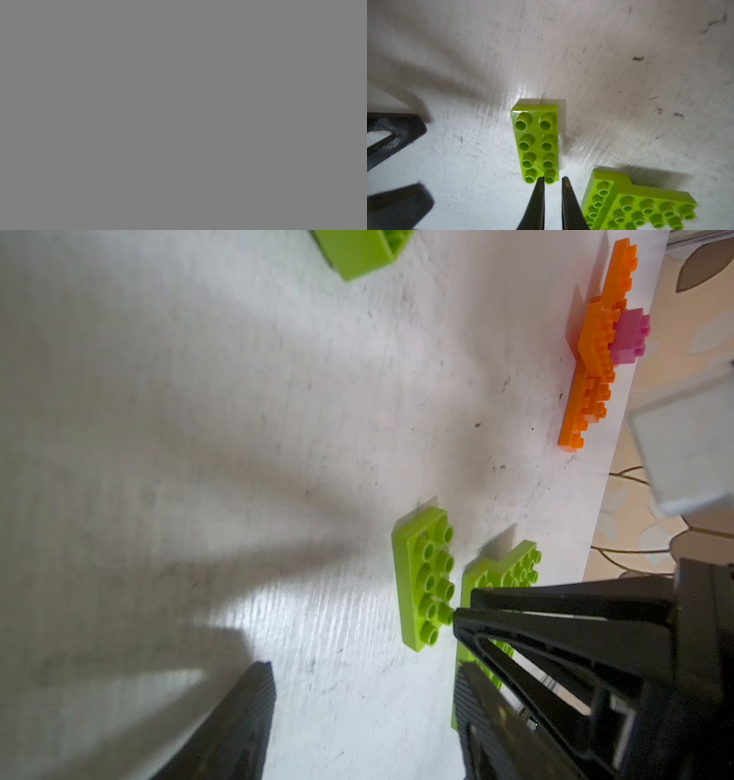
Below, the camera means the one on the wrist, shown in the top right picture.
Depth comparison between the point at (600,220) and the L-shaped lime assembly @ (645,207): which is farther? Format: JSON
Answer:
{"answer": "point at (600,220)"}
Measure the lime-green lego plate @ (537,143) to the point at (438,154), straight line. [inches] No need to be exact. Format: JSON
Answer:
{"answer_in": 4}
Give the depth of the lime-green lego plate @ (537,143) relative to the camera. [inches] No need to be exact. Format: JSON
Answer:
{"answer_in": 4}
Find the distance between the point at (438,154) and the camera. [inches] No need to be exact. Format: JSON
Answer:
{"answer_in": 5}
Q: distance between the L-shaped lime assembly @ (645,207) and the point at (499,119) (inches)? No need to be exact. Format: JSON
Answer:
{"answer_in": 5}
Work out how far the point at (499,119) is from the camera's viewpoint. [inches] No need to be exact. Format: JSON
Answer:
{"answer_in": 4}
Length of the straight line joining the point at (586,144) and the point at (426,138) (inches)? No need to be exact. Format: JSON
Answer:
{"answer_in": 5}
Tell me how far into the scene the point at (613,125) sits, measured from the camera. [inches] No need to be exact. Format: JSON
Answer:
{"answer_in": 4}
